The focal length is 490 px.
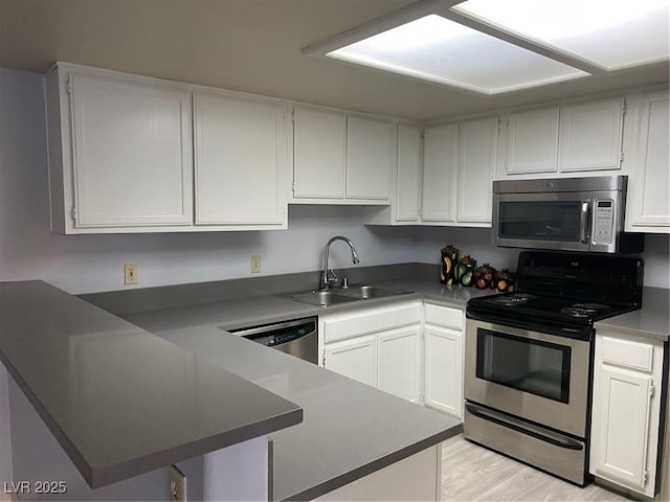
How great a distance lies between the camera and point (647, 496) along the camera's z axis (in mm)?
2396

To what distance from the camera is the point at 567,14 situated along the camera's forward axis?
1.62m

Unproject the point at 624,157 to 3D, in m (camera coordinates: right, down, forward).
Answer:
(1.57, -0.51, 2.66)

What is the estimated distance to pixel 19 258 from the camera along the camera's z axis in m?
2.36

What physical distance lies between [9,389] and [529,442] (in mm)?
2593

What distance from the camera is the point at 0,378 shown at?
7.56ft

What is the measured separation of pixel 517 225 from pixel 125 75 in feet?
7.81

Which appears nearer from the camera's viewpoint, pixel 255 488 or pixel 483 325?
pixel 255 488

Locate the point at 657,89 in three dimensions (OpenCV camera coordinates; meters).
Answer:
(1.66, -0.83, 2.52)

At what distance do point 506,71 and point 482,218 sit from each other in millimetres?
1204

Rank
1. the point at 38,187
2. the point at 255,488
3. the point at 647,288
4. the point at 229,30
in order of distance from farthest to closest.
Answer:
the point at 647,288
the point at 38,187
the point at 229,30
the point at 255,488

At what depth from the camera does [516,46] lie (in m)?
1.92

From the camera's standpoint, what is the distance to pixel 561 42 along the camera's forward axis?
187 centimetres

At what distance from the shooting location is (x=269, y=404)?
83 centimetres

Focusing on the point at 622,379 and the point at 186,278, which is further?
the point at 186,278

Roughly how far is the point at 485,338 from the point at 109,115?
2.37m

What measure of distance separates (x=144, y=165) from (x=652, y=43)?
7.41ft

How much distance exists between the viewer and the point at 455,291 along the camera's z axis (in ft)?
11.3

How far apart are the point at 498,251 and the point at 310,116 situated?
1695mm

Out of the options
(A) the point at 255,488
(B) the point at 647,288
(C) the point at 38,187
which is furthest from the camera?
(B) the point at 647,288

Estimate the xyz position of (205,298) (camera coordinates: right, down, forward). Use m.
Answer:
(-0.77, 0.29, 2.94)

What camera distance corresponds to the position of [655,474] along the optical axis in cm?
236
